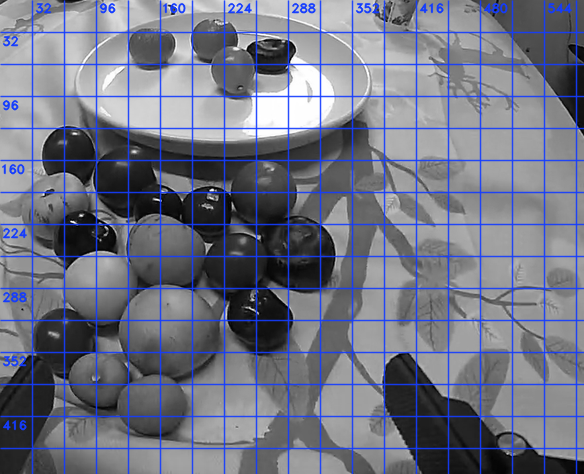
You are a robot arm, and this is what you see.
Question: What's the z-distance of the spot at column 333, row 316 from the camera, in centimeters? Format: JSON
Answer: {"value_cm": 22.0}

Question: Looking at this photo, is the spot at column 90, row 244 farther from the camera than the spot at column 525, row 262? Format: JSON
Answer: {"value": false}

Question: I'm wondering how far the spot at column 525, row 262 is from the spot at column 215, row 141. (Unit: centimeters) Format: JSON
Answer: {"value_cm": 22.7}

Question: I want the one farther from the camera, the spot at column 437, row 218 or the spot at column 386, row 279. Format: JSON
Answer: {"value": "spot at column 437, row 218"}

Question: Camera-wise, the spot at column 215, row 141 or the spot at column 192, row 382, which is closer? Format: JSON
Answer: {"value": "spot at column 192, row 382"}

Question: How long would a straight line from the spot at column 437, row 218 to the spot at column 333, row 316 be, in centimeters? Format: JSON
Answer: {"value_cm": 11.5}

